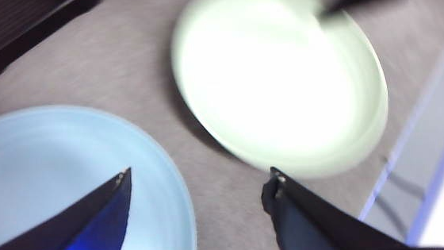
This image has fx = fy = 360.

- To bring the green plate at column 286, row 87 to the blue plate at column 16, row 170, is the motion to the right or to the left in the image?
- Left.
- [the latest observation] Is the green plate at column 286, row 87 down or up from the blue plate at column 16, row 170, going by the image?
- Up.
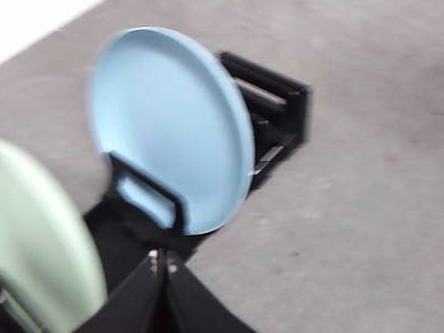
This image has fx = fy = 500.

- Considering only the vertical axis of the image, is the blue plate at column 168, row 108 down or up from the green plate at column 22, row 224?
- Up.
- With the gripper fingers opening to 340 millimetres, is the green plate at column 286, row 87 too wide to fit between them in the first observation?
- Nope.
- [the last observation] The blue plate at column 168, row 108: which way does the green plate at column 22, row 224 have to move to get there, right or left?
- Right.
